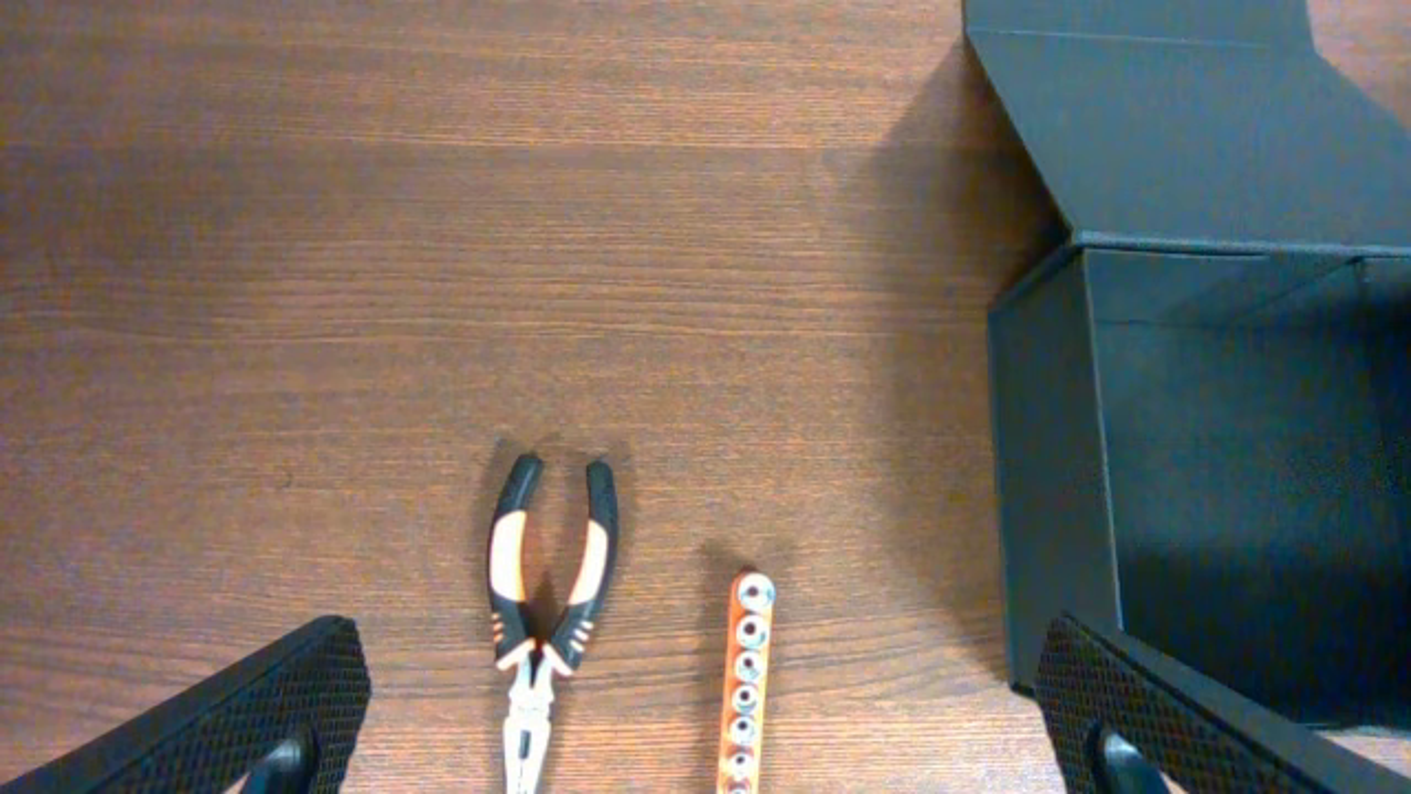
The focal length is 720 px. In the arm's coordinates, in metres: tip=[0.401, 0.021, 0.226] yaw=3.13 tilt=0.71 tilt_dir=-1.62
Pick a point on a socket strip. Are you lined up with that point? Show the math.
Socket strip: at (752, 587)
Going straight down, the gripper lands at: (688, 601)
Error right in the picture ≈ 0.027 m
Error up in the picture ≈ 0.006 m
Picture right, in the arm's axes = (cos(yaw), sin(yaw)) = (cos(3.13), sin(3.13)) = (-1.000, 0.012)
Picture up, in the arm's axes = (-sin(yaw), cos(yaw)) = (-0.012, -1.000)
Move = error right · picture right + error up · picture up = 0.027 · (-1.000, 0.012) + 0.006 · (-0.012, -1.000) = (-0.027, -0.006) m
New position = tip + move = (0.401, 0.021) + (-0.027, -0.006) = (0.374, 0.015) m
Distance to move = √((-0.027)² + (-0.006)²) = 0.028 m
Lined up (within 0.02 m)? 0.028 ≥ 0.02, so no
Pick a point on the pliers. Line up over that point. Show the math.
Pliers: at (552, 658)
Going straight down, the gripper lands at: (688, 601)
Error right in the picture ≈ -0.057 m
Error up in the picture ≈ -0.024 m
Picture right, in the arm's axes = (cos(yaw), sin(yaw)) = (cos(3.13), sin(3.13)) = (-1.000, 0.012)
Picture up, in the arm's axes = (-sin(yaw), cos(yaw)) = (-0.012, -1.000)
Move = error right · picture right + error up · picture up = -0.057 · (-1.000, 0.012) + (-0.024) · (-0.012, -1.000) = (0.057, 0.023) m
New position = tip + move = (0.401, 0.021) + (0.057, 0.023) = (0.458, 0.044) m
Distance to move = √(0.057² + 0.023²) = 0.061 m
Lined up before moving (within 0.02 m)? 0.061 ≥ 0.02, so no
